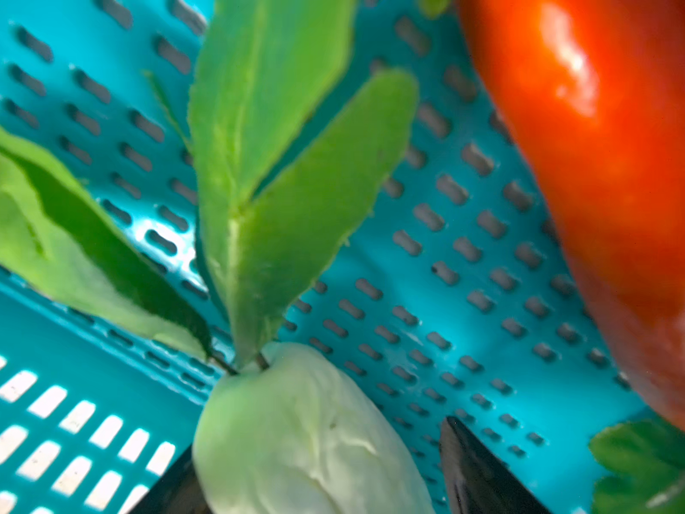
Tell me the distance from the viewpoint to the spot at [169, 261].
9.3 cm.
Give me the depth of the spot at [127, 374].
10.8 cm.
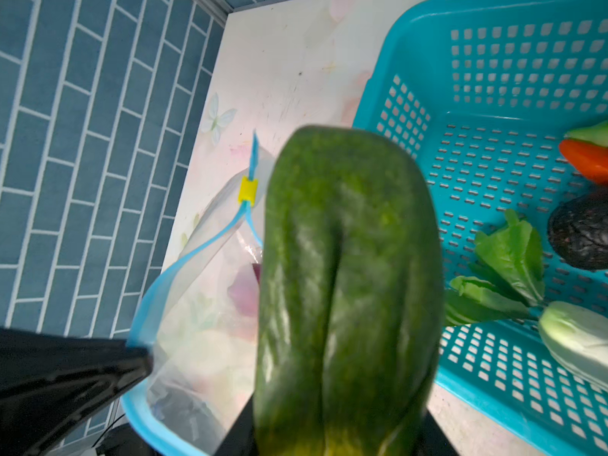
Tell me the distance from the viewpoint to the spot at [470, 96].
25.5 cm.
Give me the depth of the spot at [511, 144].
24.7 cm.
